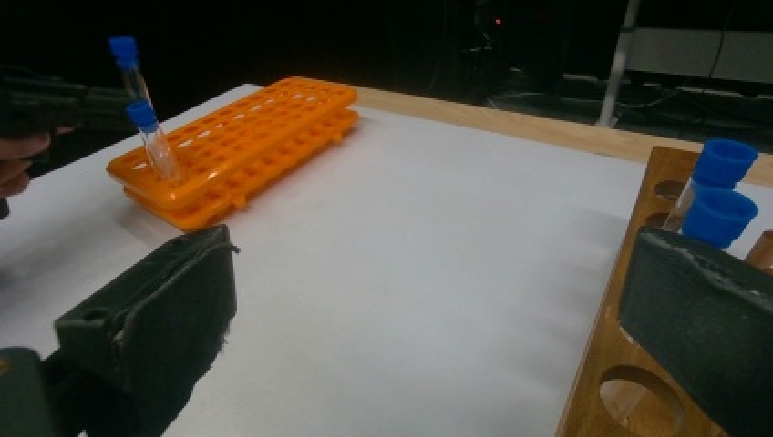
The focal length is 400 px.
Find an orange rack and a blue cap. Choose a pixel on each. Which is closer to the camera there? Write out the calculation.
Orange rack: at (239, 148), depth ≈ 37.6 cm
Blue cap: at (721, 213), depth ≈ 12.2 cm
Comparison: 12.2 < 37.6
Closer: blue cap
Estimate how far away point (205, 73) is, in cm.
122.5
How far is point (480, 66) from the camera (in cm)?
182.7
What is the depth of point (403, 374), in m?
0.23
